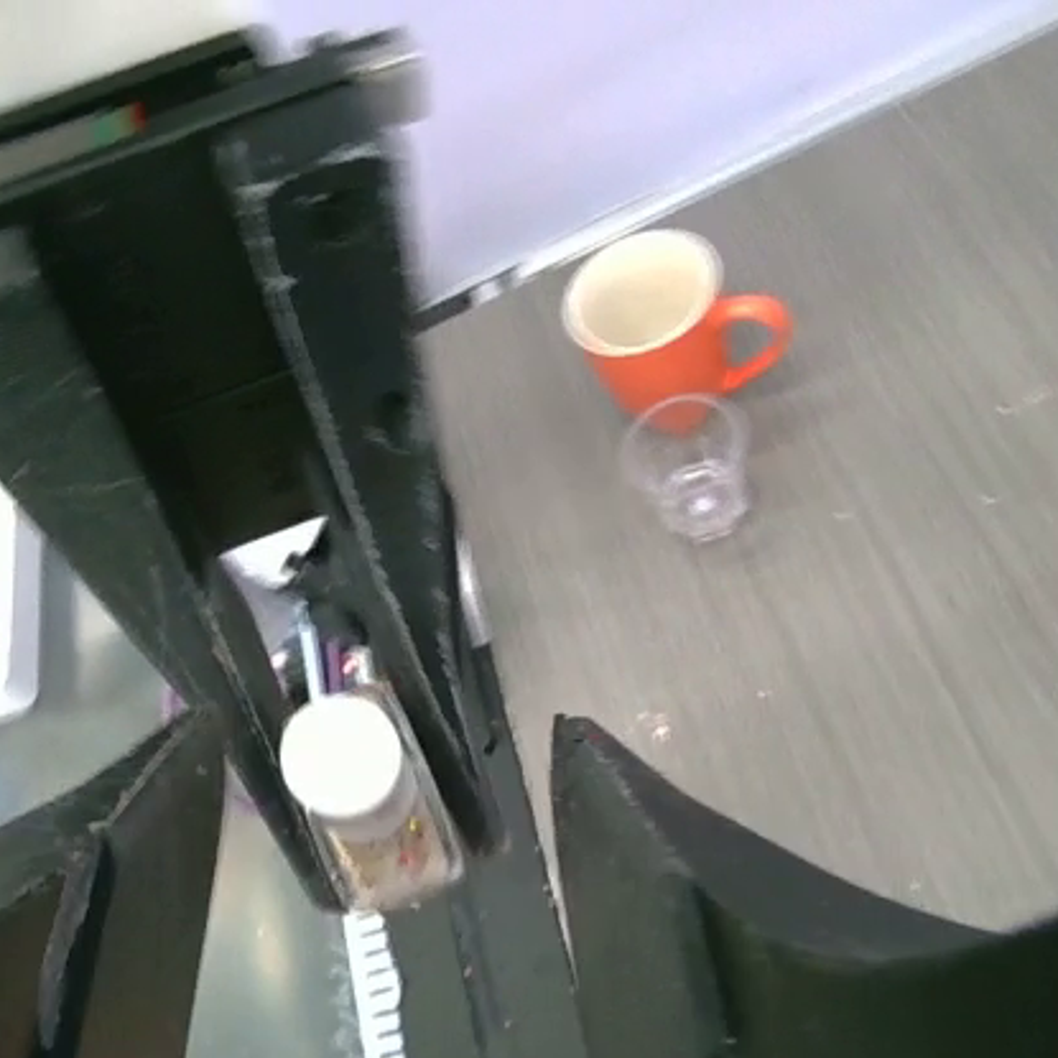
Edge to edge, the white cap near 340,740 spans 1.6 centimeters.
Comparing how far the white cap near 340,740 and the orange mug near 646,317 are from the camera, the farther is the orange mug.
